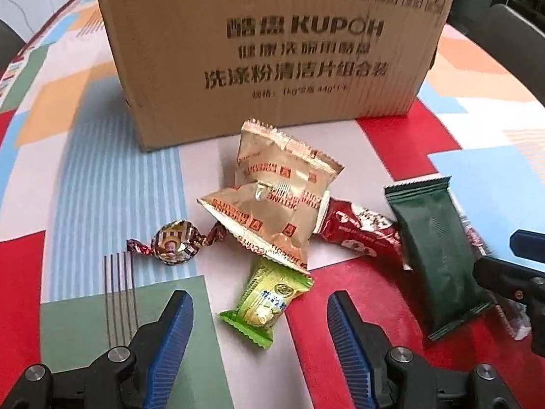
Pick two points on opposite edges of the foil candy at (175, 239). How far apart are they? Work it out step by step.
Physical span: about 2.3 cm
Edges: (169, 223), (185, 261)
Apparent span = sqrt((185 - 169)^2 + (261 - 223)^2) = 41 px
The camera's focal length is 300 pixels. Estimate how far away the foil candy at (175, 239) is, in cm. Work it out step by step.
Distance from the camera = focal length * physical span / apparent span = 300 * 2.3 / 41 = 16.8 cm
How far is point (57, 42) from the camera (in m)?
0.37
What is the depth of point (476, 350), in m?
0.14
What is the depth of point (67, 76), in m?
0.29
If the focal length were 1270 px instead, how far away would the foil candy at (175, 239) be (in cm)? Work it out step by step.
Distance from the camera = focal length * physical span / apparent span = 1270 * 2.3 / 41 = 71.2 cm
